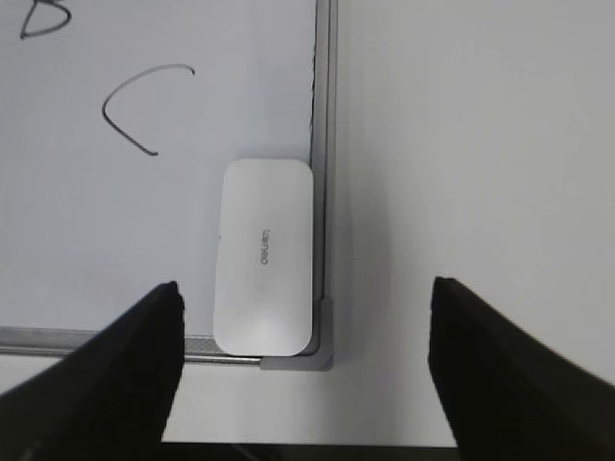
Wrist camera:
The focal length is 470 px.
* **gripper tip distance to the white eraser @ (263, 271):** 19 centimeters
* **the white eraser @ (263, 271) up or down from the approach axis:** down
